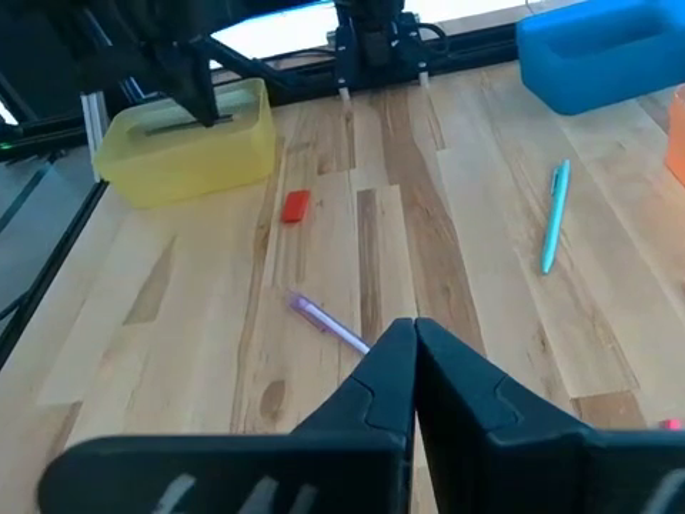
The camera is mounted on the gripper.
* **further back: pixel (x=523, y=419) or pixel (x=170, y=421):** pixel (x=170, y=421)
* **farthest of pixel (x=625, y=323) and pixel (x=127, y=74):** pixel (x=127, y=74)
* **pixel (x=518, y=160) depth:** 454 mm
